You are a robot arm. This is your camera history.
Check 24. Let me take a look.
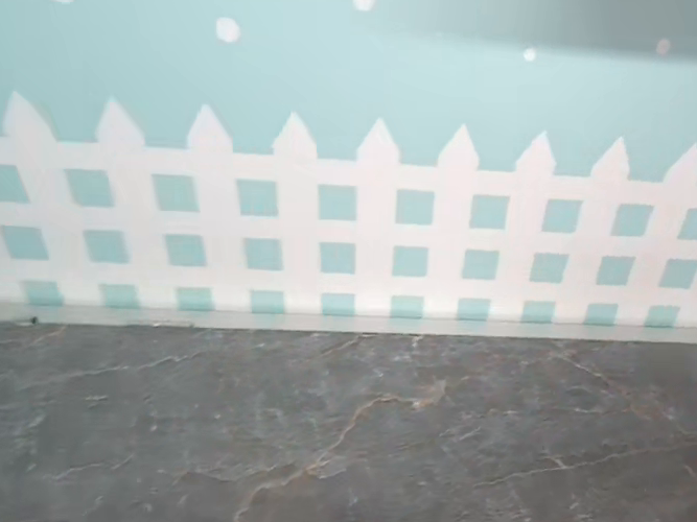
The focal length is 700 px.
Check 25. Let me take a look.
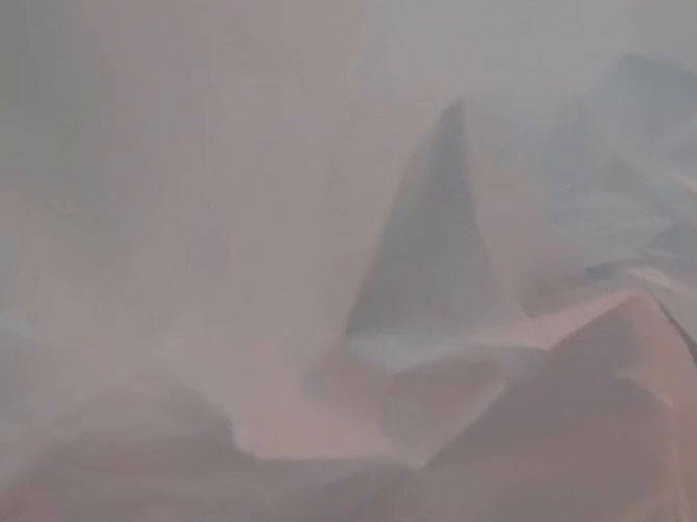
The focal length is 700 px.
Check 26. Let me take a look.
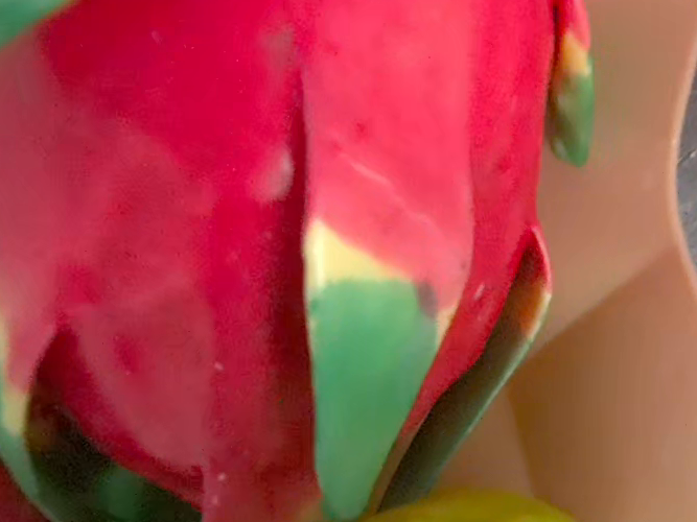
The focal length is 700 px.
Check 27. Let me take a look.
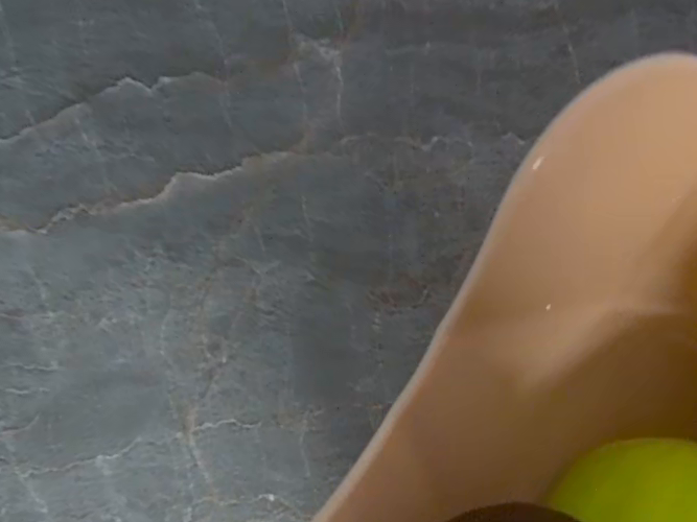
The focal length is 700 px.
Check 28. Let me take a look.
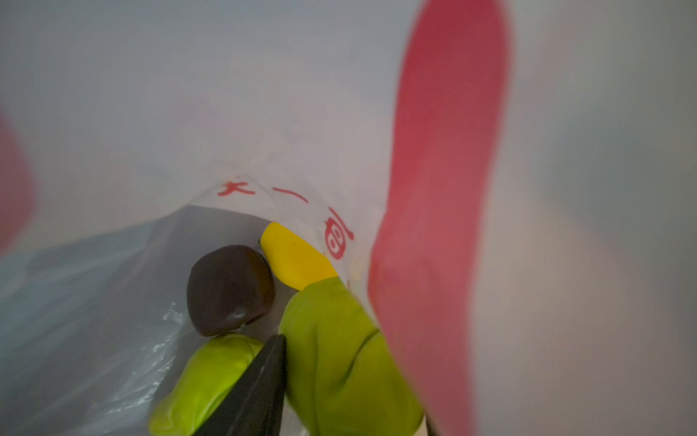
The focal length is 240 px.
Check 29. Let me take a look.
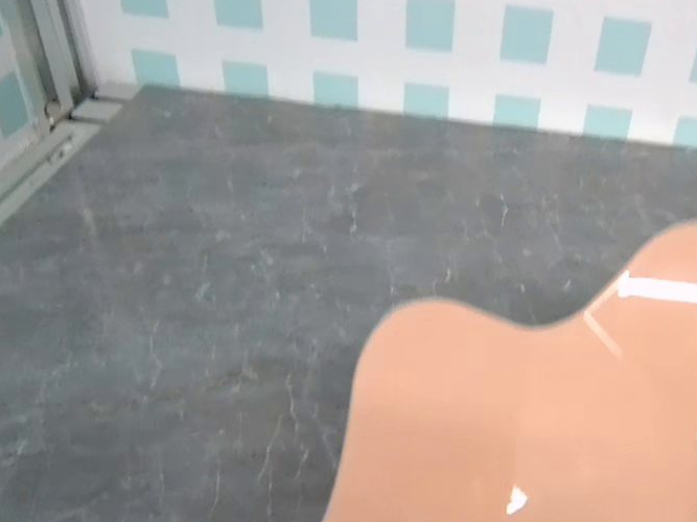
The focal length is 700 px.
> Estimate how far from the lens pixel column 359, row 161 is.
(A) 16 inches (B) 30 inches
(A)
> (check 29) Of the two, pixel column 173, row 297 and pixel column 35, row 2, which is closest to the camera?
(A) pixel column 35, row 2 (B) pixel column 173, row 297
(B)
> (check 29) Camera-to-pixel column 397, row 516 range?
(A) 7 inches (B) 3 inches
(A)
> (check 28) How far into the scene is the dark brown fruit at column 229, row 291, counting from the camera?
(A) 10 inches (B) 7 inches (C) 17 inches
(B)
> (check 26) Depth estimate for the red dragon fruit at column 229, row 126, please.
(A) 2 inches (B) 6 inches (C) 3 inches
(C)
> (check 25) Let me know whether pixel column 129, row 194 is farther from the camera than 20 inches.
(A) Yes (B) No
(B)
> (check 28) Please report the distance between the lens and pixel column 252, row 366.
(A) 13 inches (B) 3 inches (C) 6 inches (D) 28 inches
(B)
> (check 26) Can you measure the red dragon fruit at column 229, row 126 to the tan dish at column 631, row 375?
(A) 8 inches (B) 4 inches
(B)
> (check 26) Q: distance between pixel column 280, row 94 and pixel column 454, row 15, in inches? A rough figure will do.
1 inch
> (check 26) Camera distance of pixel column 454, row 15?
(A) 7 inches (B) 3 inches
(B)
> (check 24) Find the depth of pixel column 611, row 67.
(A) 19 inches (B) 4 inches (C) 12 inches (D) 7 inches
(A)
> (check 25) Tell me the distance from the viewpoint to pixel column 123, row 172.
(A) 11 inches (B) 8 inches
(A)
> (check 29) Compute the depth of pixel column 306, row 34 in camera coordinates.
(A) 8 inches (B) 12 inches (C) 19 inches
(C)
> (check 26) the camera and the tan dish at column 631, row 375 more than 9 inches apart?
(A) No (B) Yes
(A)
